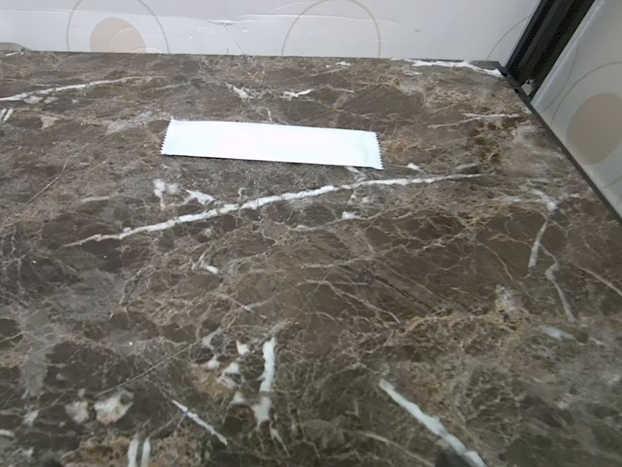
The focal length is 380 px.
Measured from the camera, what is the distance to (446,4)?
41.3 centimetres

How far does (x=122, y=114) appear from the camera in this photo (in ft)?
0.927

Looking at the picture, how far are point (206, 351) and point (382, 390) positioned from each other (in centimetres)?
8.5

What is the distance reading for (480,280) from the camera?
0.233m

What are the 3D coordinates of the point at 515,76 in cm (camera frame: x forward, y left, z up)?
(45.6, -20.9, 15.2)

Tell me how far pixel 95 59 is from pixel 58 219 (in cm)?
19.0

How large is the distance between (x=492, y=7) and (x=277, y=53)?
212 millimetres

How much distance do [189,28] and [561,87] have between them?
377 millimetres

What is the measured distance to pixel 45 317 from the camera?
169mm

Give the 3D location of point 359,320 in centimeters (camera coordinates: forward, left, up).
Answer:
(20.2, -2.4, -4.3)

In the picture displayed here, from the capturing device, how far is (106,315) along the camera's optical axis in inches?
6.95

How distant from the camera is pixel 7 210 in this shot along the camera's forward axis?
0.207m

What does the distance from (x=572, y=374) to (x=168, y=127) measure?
0.281 meters

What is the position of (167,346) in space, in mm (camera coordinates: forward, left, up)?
(173, 71, -52)

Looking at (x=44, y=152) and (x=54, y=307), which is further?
(x=44, y=152)

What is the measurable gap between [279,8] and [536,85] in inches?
11.01

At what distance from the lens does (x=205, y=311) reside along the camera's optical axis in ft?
0.619

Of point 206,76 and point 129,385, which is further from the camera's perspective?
point 206,76

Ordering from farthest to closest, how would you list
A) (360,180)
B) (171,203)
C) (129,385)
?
(360,180)
(171,203)
(129,385)

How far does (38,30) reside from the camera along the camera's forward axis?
0.354 meters

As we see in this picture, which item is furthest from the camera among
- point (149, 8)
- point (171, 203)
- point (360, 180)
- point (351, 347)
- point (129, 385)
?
point (149, 8)

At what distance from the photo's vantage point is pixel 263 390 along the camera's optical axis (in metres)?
0.169
